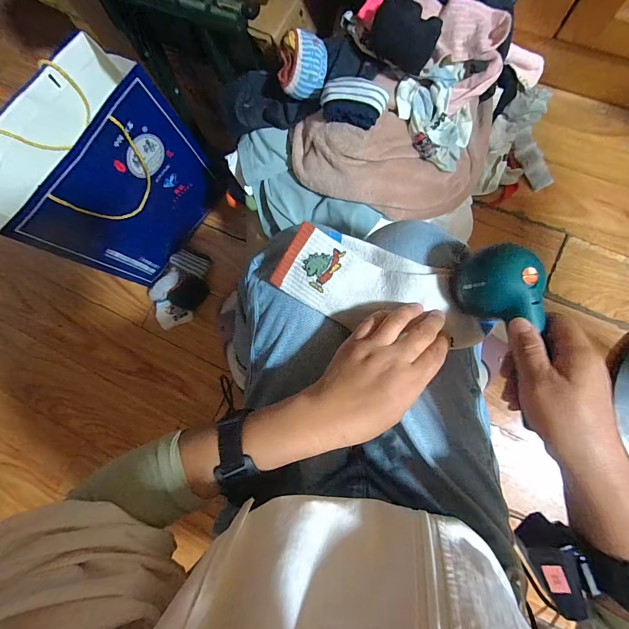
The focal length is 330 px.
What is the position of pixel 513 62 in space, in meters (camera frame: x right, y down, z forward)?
(0.444, -0.561, 0.730)

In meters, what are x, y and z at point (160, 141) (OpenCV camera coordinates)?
(-0.277, -0.311, 0.590)

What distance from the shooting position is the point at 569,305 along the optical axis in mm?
699

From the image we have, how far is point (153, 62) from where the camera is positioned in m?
0.608

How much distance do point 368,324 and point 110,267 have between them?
614 mm

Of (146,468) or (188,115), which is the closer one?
(146,468)

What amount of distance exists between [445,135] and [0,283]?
3.615 ft

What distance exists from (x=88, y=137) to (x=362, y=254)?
452 mm

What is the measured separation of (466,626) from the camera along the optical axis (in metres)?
0.180

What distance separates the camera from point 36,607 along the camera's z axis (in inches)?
7.00

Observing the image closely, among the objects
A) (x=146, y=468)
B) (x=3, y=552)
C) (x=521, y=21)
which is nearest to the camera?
(x=3, y=552)

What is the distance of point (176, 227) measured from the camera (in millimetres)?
749

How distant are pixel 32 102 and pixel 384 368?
66.2cm

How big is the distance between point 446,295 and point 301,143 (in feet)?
1.120

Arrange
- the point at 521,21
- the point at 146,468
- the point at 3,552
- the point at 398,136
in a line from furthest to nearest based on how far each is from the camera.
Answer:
1. the point at 521,21
2. the point at 398,136
3. the point at 146,468
4. the point at 3,552

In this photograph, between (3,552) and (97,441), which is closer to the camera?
(3,552)

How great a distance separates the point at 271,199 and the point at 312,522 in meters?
0.464

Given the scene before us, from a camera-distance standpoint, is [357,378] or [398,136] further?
[398,136]

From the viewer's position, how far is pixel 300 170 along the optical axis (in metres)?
0.509

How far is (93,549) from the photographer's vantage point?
0.229 metres

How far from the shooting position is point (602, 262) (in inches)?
27.96

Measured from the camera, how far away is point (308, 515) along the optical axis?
23.7 cm

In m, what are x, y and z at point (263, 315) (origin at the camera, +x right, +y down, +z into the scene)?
(-0.056, 0.001, 0.366)
